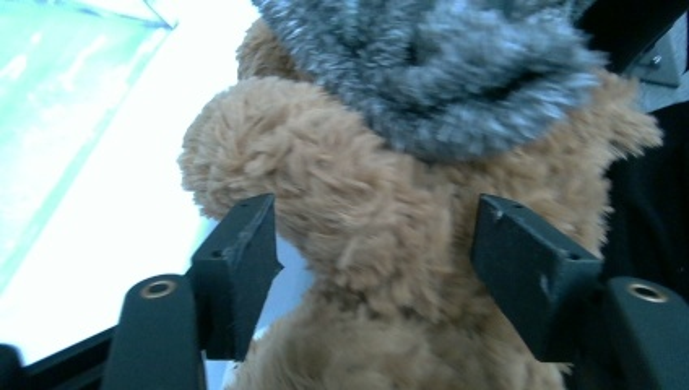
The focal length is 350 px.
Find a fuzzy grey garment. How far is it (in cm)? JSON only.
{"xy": [460, 73], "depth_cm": 9.7}
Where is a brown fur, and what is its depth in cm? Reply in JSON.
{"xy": [398, 325], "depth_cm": 10.2}
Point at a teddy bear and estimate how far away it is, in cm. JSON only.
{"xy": [366, 130], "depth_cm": 11.5}
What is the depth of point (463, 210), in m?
0.10
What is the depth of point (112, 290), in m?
0.20
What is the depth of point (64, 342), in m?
0.19
